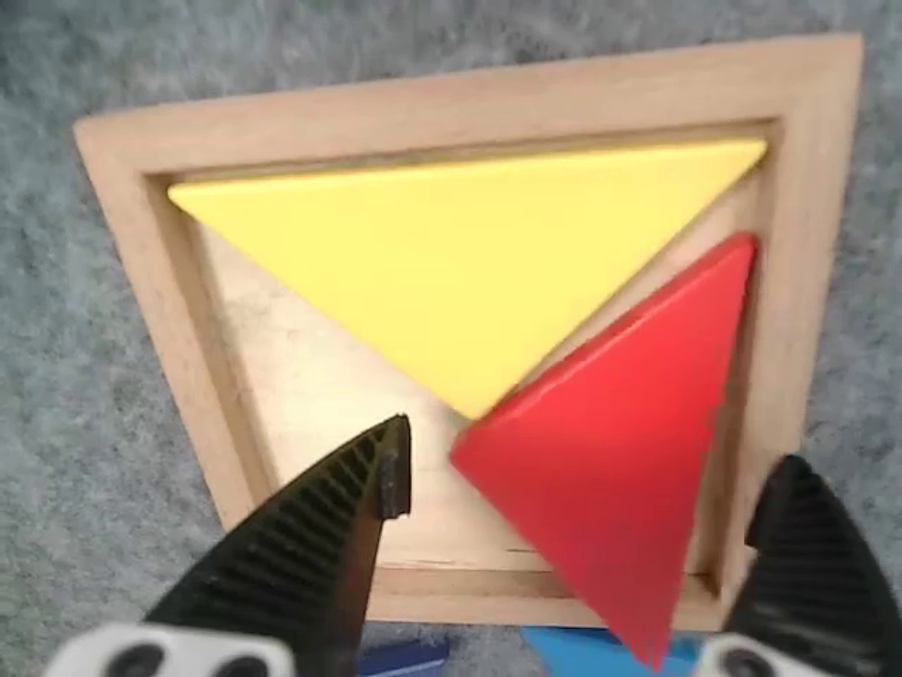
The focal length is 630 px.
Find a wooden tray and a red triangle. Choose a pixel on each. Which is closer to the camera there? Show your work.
Wooden tray: pixel (465, 92), depth ~ 10.1 cm
Red triangle: pixel (627, 487), depth ~ 13.2 cm
Comparison: 10.1 < 13.2
Closer to the camera: wooden tray
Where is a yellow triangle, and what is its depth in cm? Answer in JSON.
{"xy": [451, 254], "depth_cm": 11.3}
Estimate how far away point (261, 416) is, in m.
0.140
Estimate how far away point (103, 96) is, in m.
0.118
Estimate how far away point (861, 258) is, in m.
0.116
